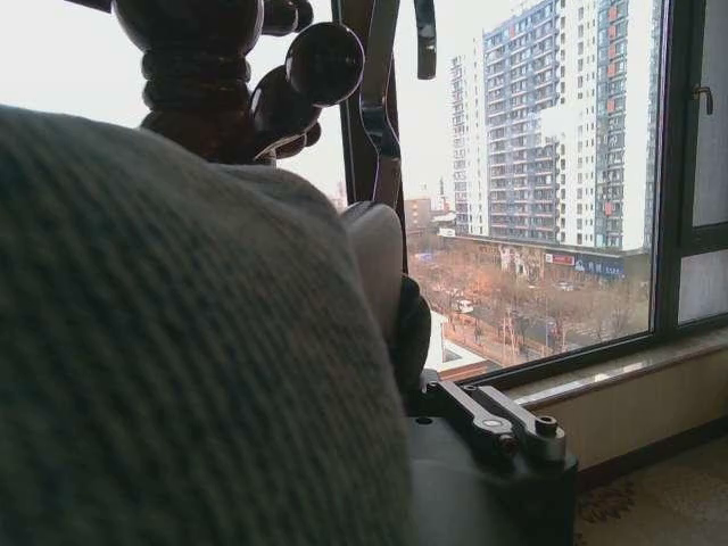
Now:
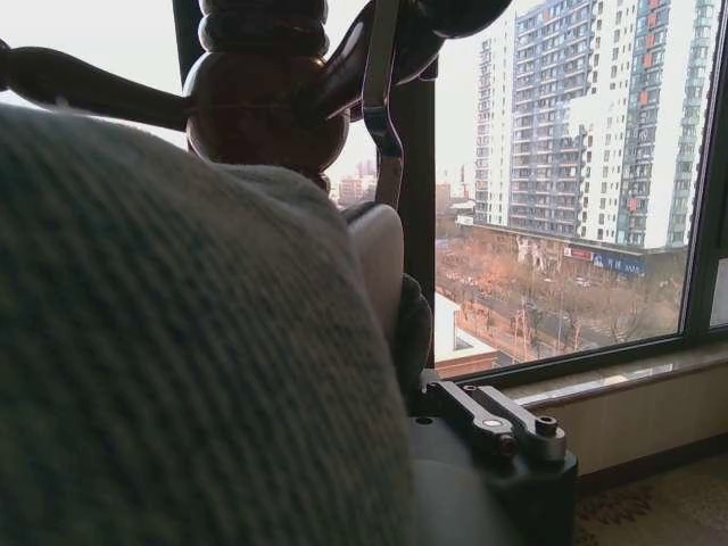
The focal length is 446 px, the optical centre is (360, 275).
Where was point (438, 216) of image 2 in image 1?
[419, 230]
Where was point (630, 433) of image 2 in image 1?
[618, 431]
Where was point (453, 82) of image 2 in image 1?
[424, 101]
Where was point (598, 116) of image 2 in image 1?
[569, 125]
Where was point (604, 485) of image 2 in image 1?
[595, 483]
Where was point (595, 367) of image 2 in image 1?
[580, 368]
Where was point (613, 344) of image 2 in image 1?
[598, 344]
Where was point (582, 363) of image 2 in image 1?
[568, 364]
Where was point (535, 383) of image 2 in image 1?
[522, 386]
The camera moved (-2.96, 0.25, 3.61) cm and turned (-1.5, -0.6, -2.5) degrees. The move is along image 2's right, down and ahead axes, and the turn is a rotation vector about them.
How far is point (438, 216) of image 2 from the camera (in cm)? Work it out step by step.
Match in image 1: (419, 230)
Lens distortion: small
With the camera's turn undone = (419, 230) rotated by (1.5, 0.6, 2.5) degrees = (426, 221)
Parallax in x = 426 - 438 = -12 px
Pixels from centre = 426 - 360 = 66 px
Depth = (focal length * move right - pixels from centre * move ahead) / parallax = (446 * (-2.96) - 66 * 3.61) / (-12) = (-1320.16 - 238.26) / (-12) = -1558.42 / (-12) = 129.9 cm
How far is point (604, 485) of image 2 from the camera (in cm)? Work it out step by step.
Match in image 1: (595, 483)
Lens distortion: small
With the camera's turn undone = (595, 483) rotated by (1.5, 0.6, 2.5) degrees = (589, 480)
Parallax in x = 589 - 604 = -15 px
Pixels from centre = 589 - 360 = 229 px
Depth = (focal length * move right - pixels from centre * move ahead) / parallax = (446 * (-2.96) - 229 * 3.61) / (-15) = (-1320.16 - 826.69) / (-15) = -2146.85 / (-15) = 143.1 cm
